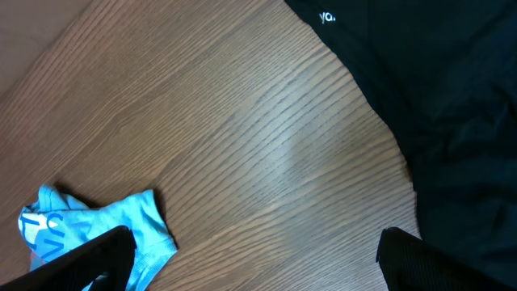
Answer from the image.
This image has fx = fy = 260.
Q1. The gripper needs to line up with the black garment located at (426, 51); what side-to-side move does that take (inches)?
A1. Best guess: 6.7 in to the right.

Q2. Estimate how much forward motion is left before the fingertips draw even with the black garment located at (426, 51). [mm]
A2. 206 mm more.

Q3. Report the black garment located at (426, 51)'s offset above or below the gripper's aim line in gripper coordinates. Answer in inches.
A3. It's 1.9 in up.

